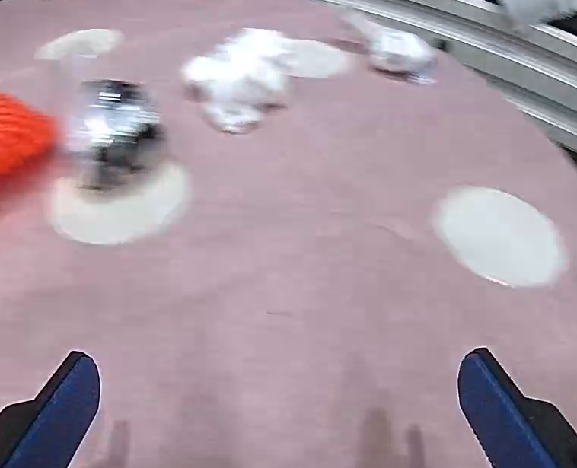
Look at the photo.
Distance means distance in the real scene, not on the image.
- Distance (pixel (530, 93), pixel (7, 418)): 613 millimetres
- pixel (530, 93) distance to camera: 520 millimetres
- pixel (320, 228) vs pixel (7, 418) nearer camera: pixel (7, 418)
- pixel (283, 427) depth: 148 millimetres
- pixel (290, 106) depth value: 283 millimetres
